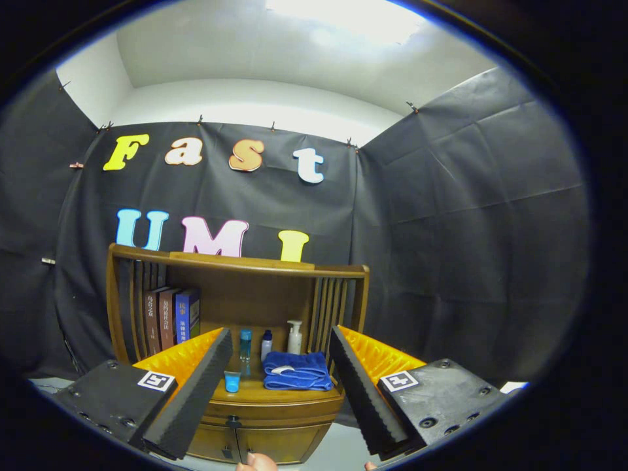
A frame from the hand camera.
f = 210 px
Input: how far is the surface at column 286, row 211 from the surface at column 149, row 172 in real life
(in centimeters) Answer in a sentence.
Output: From the surface at column 149, row 172 to the surface at column 286, row 211 it is 82.5 centimeters.
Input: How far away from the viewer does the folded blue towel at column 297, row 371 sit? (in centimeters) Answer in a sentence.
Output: The folded blue towel at column 297, row 371 is at a depth of 43.9 centimeters.
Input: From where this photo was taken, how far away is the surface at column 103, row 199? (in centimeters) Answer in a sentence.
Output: From where the picture was taken, the surface at column 103, row 199 is about 74.1 centimeters away.
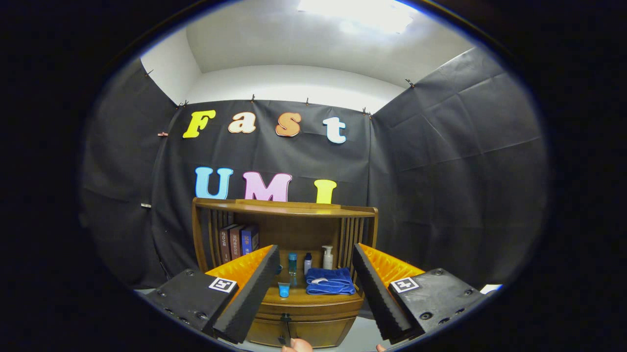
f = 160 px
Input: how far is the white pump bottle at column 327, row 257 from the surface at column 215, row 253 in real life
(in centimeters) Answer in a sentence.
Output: From the surface at column 215, row 253 to the white pump bottle at column 327, row 257 it is 48.1 centimeters.
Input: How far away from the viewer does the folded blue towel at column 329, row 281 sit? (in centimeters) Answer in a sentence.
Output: The folded blue towel at column 329, row 281 is at a depth of 47.7 centimeters.
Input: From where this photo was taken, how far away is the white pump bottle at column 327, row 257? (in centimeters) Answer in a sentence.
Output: From where the picture was taken, the white pump bottle at column 327, row 257 is about 64.5 centimeters away.
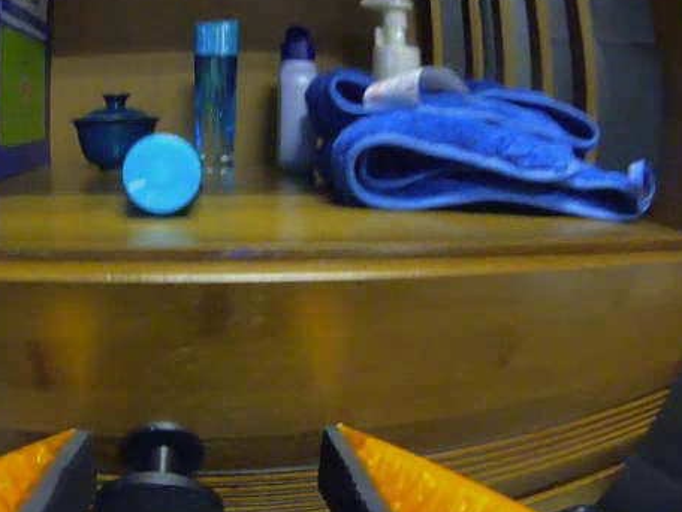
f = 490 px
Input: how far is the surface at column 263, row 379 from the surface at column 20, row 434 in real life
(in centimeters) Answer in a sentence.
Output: From the surface at column 20, row 434 to the surface at column 263, row 379 it is 8.5 centimeters.
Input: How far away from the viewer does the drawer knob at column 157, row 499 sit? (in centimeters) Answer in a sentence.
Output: The drawer knob at column 157, row 499 is at a depth of 11.3 centimeters.
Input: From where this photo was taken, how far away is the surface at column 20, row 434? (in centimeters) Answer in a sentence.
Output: From where the picture was taken, the surface at column 20, row 434 is about 12.5 centimeters away.
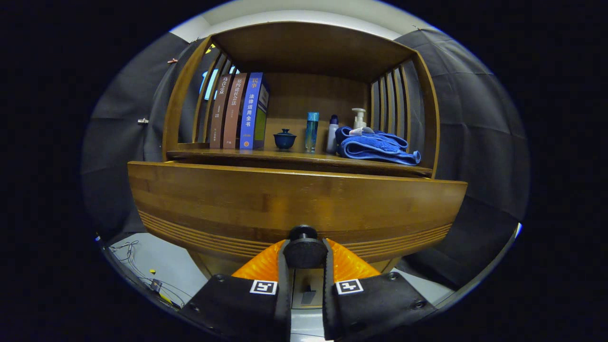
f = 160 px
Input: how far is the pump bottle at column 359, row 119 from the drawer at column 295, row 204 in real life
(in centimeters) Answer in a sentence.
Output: From the drawer at column 295, row 204 to the pump bottle at column 359, row 119 it is 45.1 centimeters.
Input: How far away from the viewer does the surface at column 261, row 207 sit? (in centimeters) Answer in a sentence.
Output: The surface at column 261, row 207 is at a depth of 14.0 centimeters.
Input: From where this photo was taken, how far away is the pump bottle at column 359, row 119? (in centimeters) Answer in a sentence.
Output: From where the picture was taken, the pump bottle at column 359, row 119 is about 46.8 centimeters away.
